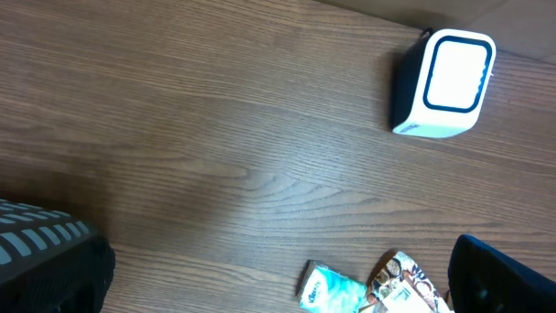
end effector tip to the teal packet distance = 313 mm
